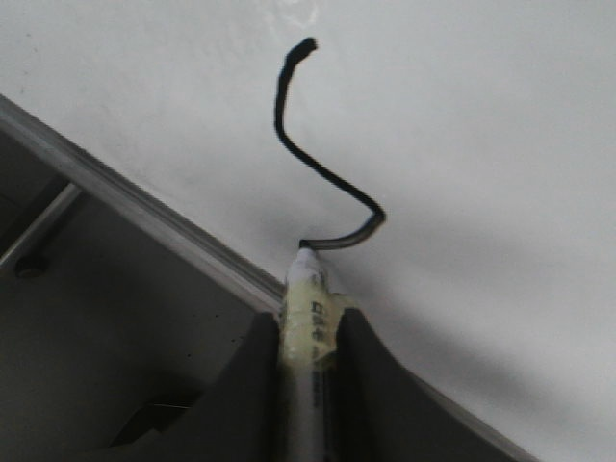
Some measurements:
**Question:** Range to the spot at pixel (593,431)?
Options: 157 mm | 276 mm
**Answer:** 157 mm

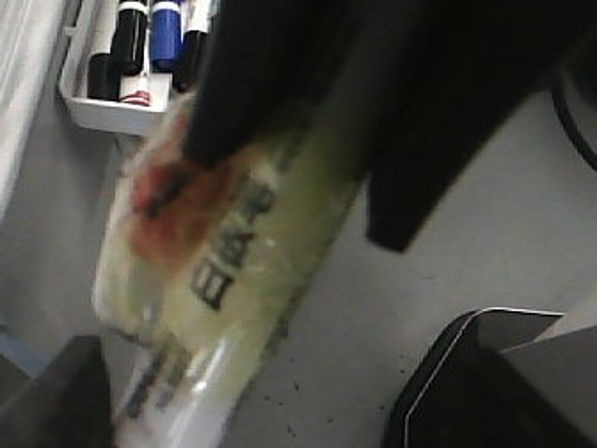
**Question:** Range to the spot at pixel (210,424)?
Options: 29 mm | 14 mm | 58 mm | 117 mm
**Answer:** 117 mm

